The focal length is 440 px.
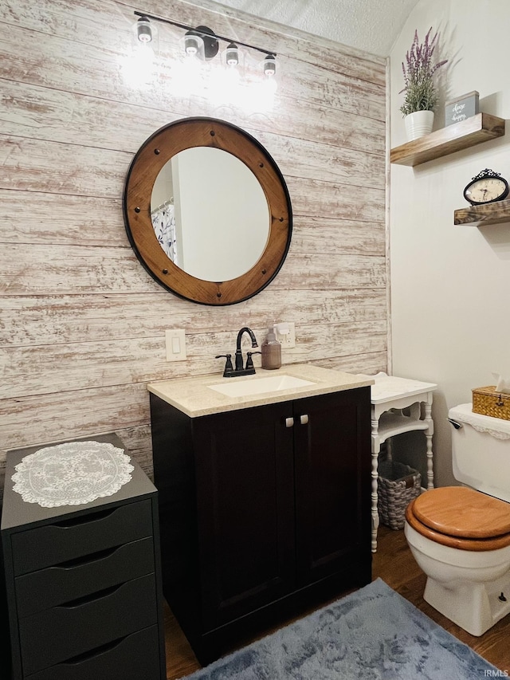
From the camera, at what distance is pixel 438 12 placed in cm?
214

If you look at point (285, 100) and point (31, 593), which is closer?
point (31, 593)

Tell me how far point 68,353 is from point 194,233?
0.72 meters

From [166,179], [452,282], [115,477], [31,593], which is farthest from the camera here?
[452,282]

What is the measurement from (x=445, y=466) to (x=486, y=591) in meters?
0.77

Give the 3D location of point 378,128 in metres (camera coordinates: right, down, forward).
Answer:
(0.68, -1.17, 2.45)

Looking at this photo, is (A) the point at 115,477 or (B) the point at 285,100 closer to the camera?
(A) the point at 115,477

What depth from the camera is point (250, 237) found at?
2076 mm

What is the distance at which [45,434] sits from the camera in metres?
1.70

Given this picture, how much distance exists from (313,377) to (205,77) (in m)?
1.39

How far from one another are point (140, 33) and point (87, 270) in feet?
3.00

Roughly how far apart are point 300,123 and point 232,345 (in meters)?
1.15

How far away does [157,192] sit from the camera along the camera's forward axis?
1.83 metres

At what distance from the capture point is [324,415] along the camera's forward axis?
171cm

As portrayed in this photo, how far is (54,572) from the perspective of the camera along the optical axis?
45.0 inches

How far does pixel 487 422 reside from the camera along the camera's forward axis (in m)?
1.82

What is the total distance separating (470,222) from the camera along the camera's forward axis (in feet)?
6.32

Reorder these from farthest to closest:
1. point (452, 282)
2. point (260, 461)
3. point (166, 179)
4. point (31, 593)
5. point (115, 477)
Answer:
point (452, 282)
point (166, 179)
point (260, 461)
point (115, 477)
point (31, 593)

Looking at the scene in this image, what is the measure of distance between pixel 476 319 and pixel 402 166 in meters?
0.93

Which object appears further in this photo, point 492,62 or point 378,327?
point 378,327

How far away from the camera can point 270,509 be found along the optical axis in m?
1.61

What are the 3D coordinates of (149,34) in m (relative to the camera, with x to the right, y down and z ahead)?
(-0.40, -1.16, 1.68)

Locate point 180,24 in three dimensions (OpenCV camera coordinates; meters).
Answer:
(-0.30, -1.29, 1.81)
